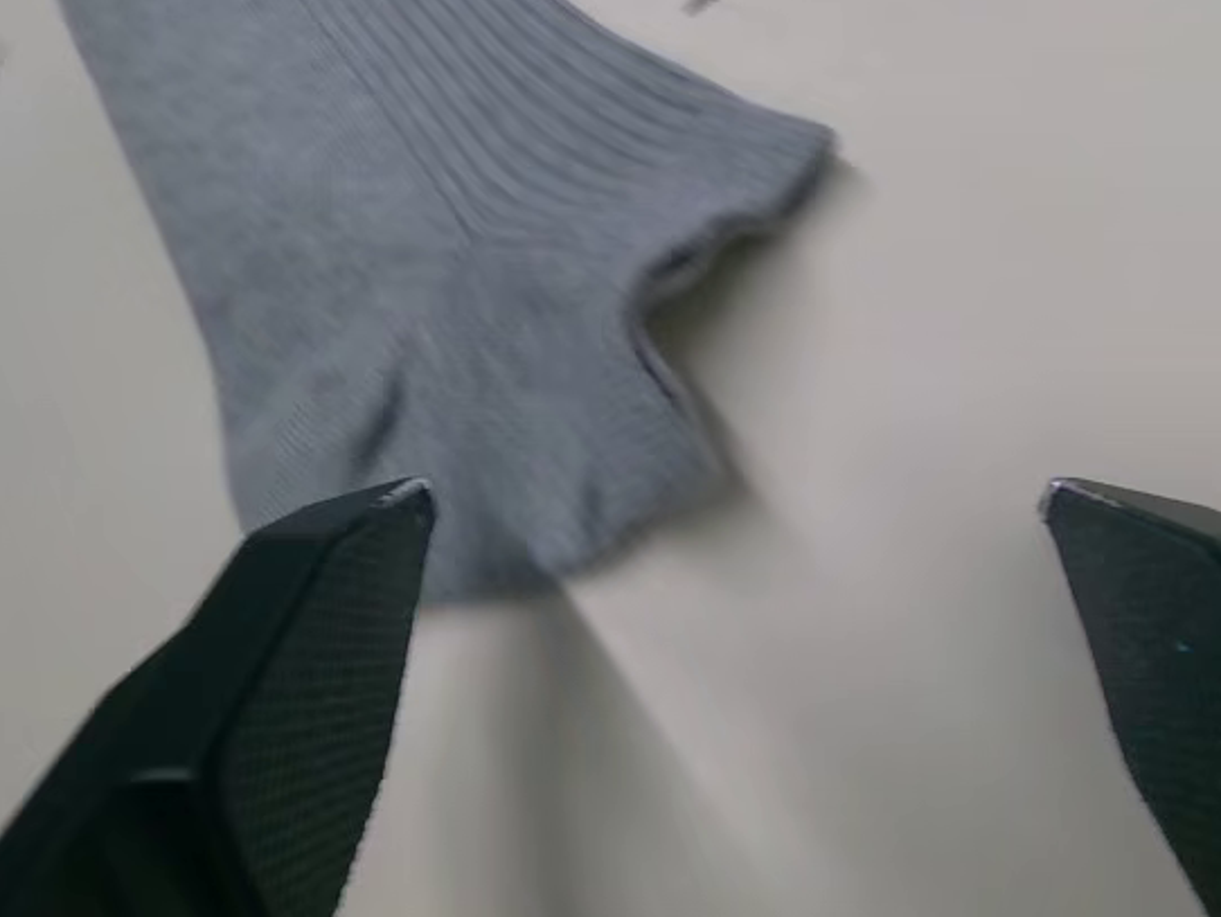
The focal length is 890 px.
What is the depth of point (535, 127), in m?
0.143
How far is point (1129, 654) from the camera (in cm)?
8.3
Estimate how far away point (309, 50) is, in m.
0.158
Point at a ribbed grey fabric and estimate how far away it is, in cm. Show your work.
Pixel: (429, 192)
Edges: (178, 269), (708, 84)
Apparent size = sqrt((708 - 178)^2 + (269 - 84)^2) = 561 px
Physical size ≈ 9.5 cm
Depth = focal length * physical size / apparent size = 890 * 9.5 / 561 = 15.1 cm
